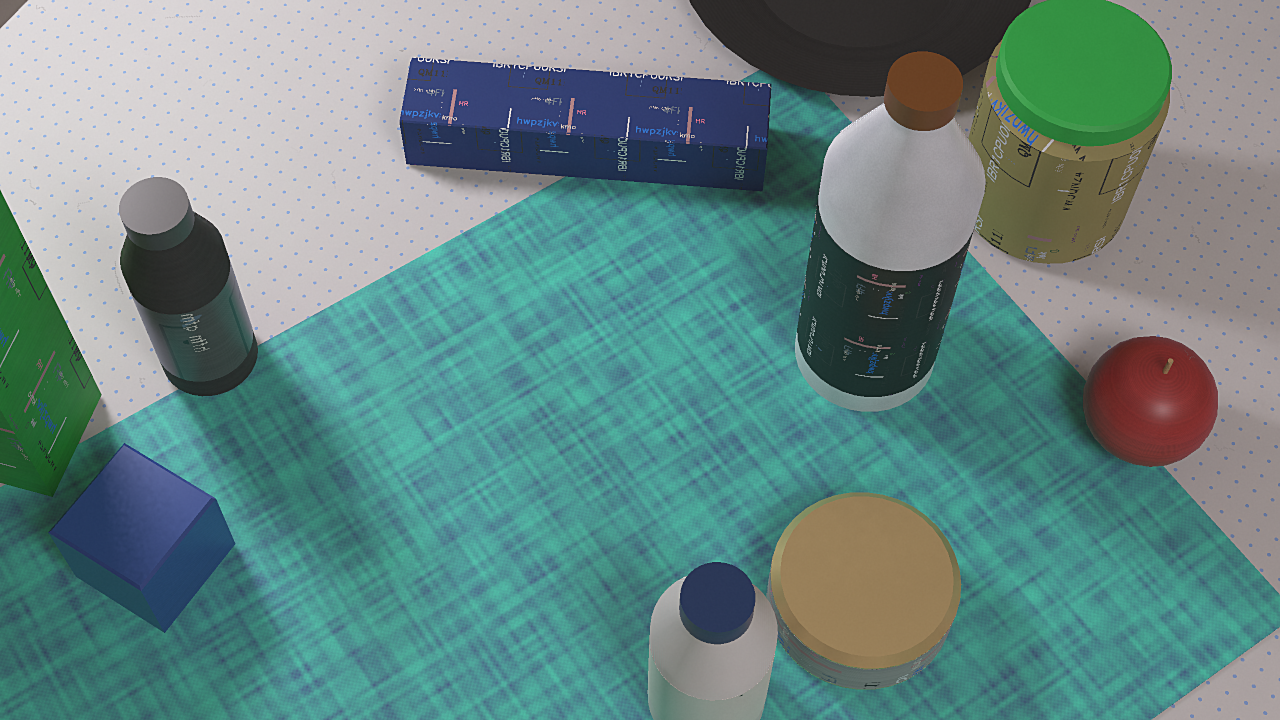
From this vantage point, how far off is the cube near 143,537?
~84cm.

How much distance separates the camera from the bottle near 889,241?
~80cm.

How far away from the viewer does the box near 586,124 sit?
~96cm.

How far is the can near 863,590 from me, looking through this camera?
~84cm.

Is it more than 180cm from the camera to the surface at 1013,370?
No.

